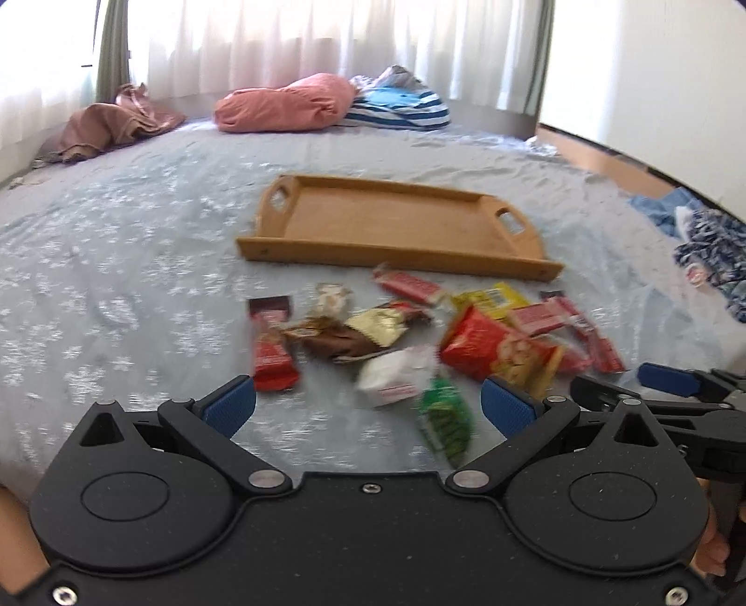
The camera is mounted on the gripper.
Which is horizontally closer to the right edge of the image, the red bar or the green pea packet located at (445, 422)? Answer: The green pea packet.
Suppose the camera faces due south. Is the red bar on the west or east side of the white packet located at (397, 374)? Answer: East.
